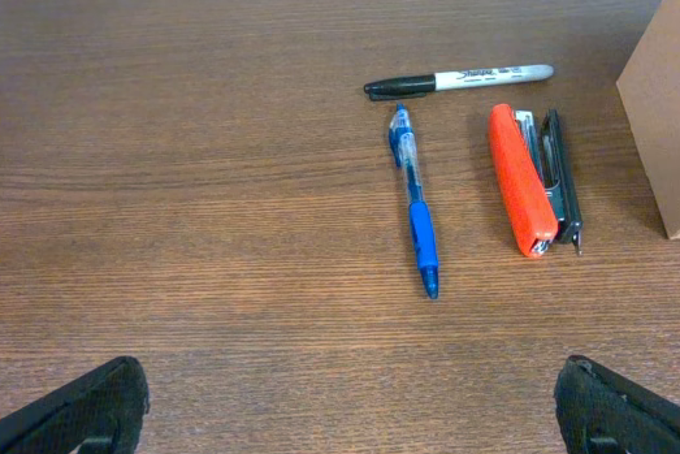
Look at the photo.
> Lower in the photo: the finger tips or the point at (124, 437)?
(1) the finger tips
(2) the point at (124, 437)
2
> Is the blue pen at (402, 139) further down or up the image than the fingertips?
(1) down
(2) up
2
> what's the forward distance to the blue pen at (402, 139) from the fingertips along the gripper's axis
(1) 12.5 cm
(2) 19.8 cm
2
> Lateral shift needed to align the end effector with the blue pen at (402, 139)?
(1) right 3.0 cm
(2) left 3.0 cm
1
